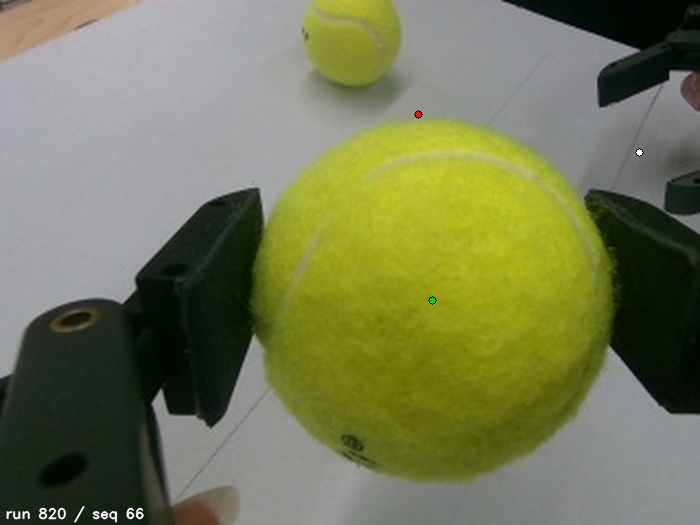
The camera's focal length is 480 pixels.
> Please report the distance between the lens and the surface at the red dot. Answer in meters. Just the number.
0.329
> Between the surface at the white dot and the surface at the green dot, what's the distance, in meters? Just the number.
0.334
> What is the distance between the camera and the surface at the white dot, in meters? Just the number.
0.315
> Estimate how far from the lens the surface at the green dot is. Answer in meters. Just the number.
0.056
